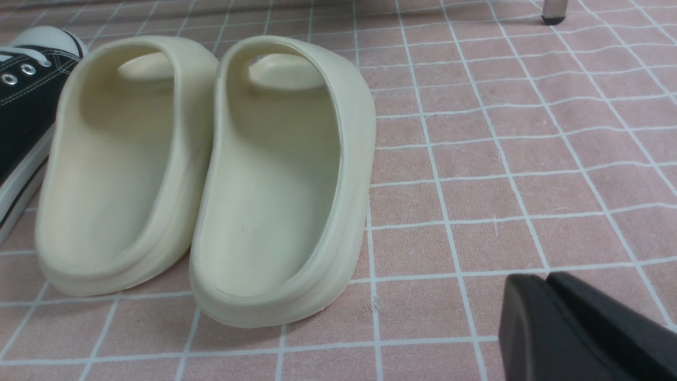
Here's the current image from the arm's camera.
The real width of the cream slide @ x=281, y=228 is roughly 9.9 centimetres.
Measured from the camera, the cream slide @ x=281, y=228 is 28.2 centimetres away.
